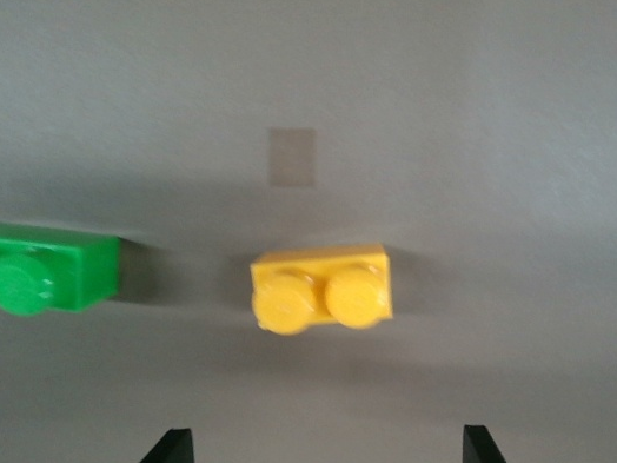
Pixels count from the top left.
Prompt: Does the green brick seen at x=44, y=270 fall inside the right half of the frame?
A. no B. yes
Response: A.

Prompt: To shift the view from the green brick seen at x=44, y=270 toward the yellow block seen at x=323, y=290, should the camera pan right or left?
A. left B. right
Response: B.

